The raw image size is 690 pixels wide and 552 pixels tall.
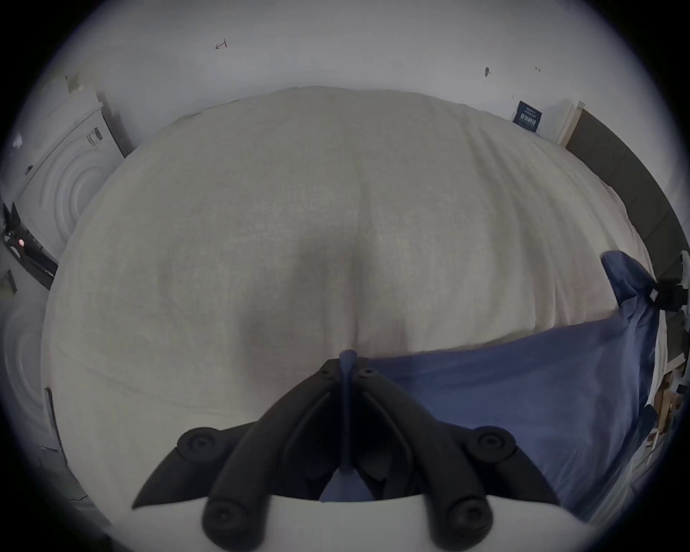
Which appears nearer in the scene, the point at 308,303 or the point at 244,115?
the point at 308,303

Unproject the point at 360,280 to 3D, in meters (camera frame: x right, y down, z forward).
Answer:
(0.010, 0.002, 0.131)

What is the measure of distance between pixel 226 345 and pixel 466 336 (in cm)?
15.3

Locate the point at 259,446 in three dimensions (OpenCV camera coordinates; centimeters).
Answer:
(-2.5, 5.0, 4.3)

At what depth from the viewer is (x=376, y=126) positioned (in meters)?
0.252

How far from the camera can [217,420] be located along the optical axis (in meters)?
0.089

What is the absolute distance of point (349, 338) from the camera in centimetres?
11.4

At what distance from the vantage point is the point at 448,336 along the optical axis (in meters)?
0.114

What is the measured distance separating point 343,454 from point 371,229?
0.147 meters

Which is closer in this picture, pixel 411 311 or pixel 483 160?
pixel 411 311

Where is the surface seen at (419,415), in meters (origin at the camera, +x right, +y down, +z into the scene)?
(0.026, 0.048, 0.058)

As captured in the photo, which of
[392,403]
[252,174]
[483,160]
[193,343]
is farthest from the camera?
[483,160]

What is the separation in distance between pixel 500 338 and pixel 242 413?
172mm

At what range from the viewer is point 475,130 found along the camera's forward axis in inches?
11.67

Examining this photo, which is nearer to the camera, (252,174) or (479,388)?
(479,388)

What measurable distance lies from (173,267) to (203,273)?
0.041m

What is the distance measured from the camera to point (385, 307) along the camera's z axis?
4.85 inches

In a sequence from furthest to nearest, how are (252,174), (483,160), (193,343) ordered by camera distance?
(483,160) → (252,174) → (193,343)

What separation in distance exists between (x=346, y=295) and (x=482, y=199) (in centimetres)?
17.8

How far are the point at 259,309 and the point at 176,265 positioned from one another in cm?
9.8

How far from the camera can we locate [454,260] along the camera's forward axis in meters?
0.139

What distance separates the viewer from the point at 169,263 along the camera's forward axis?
5.52 inches

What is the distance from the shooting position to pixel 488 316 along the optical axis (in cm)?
11.8
